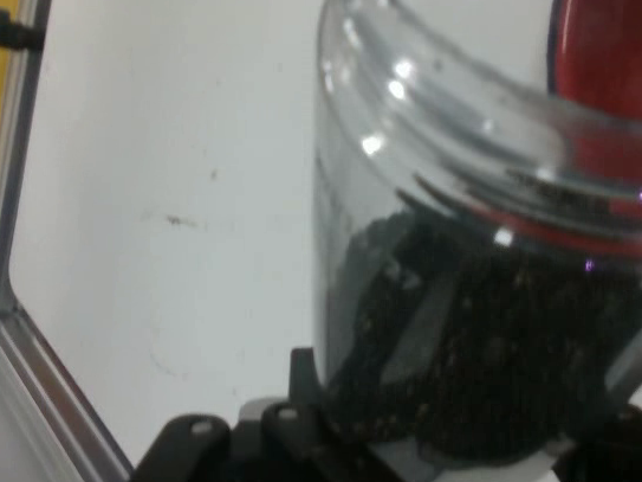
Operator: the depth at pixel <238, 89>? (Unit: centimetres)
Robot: 47.1 cm
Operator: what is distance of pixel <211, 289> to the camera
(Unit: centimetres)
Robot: 50.1 cm
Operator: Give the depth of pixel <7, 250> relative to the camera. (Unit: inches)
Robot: 35.4 in
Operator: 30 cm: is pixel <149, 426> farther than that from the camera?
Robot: yes
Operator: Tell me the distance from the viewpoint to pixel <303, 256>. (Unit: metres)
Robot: 0.430 m
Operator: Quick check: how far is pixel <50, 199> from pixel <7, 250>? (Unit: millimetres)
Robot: 261 mm
